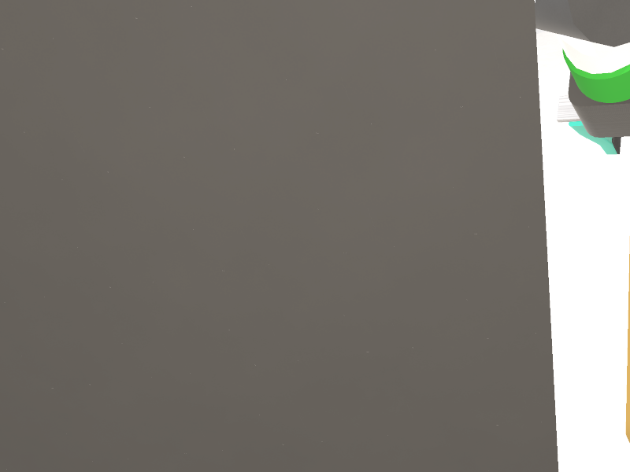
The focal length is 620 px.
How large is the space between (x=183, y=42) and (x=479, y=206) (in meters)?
0.151

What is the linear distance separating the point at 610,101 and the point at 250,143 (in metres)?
0.266

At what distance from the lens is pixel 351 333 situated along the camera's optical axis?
33.4 centimetres

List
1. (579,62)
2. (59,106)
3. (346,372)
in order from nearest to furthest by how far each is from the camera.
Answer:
(59,106) < (346,372) < (579,62)

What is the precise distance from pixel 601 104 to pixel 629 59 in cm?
5.5

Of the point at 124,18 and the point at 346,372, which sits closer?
the point at 124,18

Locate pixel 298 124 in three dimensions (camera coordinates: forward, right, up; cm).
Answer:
(27.8, -0.7, 5.0)

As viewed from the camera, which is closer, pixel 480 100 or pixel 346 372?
pixel 480 100

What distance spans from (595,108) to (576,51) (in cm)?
7.6

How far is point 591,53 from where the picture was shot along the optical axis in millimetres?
363

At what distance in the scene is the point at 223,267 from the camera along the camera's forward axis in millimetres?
320

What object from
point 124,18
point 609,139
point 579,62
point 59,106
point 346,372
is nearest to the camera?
point 124,18

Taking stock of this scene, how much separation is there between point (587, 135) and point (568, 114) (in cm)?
3.5

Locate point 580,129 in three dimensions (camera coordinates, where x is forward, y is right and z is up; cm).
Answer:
(50.5, 21.5, 8.6)

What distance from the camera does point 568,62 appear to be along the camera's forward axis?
0.399 metres

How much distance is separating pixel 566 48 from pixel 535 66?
13.7 centimetres

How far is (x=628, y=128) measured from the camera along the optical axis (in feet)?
1.488

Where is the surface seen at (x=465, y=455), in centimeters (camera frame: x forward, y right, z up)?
(37.1, 8.9, -13.1)

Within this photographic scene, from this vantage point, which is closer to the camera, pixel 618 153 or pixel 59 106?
pixel 59 106

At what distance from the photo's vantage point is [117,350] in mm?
354

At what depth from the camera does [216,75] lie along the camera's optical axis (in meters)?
0.271

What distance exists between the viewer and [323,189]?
293mm

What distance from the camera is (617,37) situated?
0.312 m
